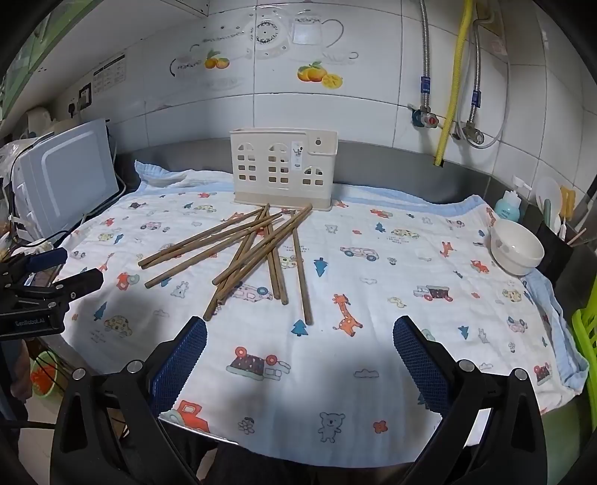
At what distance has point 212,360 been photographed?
0.610 feet

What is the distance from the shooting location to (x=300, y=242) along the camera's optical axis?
1.101ft

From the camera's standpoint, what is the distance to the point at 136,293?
0.240m

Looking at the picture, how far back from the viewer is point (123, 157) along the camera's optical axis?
1.694 ft

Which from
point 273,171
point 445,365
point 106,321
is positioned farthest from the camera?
point 273,171

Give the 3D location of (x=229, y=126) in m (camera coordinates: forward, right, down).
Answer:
(0.479, -0.166, -0.309)

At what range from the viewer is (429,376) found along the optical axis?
6.7 cm

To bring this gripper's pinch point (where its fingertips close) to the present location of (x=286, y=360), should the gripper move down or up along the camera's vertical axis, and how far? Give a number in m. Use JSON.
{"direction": "down", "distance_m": 0.060}

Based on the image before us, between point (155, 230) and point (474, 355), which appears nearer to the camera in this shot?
point (474, 355)

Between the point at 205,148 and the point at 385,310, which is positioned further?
the point at 205,148

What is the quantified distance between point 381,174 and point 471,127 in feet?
0.888

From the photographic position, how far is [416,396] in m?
0.156

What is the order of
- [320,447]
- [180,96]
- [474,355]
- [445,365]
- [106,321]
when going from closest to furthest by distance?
[445,365]
[320,447]
[474,355]
[106,321]
[180,96]

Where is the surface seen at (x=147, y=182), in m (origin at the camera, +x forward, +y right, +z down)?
(0.534, -0.430, -0.203)

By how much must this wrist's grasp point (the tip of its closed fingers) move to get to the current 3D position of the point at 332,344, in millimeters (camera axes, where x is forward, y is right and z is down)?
(77, 32, 50)

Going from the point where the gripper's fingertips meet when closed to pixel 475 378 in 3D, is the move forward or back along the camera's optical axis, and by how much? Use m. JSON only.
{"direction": "back", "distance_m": 0.077}

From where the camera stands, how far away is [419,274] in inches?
11.26

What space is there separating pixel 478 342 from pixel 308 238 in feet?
0.910

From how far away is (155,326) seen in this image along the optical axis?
0.683ft

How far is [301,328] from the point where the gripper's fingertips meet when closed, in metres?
0.098

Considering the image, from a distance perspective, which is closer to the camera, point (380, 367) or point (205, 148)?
point (380, 367)

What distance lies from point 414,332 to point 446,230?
0.393 m

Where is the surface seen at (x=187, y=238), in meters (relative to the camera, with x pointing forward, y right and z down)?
(0.328, -0.170, -0.023)

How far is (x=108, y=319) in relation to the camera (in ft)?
0.663

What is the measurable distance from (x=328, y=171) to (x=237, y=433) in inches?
15.17

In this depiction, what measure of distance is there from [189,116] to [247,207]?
32.1 centimetres

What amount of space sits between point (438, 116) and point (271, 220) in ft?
1.525
